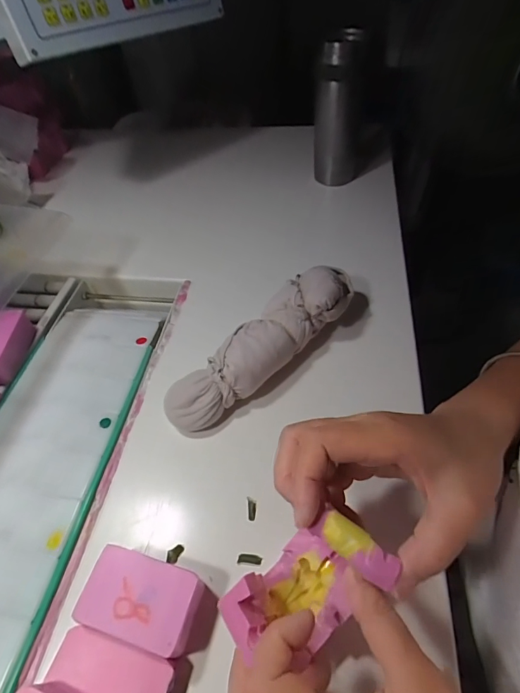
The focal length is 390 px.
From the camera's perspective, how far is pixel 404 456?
0.20m

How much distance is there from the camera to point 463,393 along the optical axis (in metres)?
0.29

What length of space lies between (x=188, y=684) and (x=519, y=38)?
116.1cm

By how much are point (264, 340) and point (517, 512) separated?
0.691 ft

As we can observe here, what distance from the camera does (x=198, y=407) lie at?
32.6 cm

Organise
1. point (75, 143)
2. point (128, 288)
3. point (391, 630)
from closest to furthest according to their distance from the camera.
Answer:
point (391, 630) → point (128, 288) → point (75, 143)

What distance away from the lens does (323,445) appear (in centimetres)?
20.7

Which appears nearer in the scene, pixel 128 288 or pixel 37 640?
pixel 37 640

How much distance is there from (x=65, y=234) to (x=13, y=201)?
0.14 m

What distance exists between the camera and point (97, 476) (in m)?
0.32

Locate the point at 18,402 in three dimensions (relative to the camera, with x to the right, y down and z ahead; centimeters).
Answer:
(-22.0, 5.1, 35.6)

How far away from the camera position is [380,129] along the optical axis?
2.254ft

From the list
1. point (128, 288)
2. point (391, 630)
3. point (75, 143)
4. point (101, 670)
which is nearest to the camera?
point (391, 630)

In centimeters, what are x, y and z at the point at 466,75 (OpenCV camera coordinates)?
(43.9, -57.8, 83.4)

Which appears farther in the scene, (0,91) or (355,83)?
(0,91)

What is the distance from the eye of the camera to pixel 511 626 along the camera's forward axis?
22.6 centimetres

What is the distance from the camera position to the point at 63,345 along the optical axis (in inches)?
15.64

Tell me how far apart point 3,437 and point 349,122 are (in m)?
0.61

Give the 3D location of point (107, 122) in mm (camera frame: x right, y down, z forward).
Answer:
(-463, -678, 1187)

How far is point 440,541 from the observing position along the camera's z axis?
19.2 cm

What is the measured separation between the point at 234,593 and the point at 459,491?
0.13m

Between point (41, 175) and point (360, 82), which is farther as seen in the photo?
point (41, 175)

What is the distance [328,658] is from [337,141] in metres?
0.65
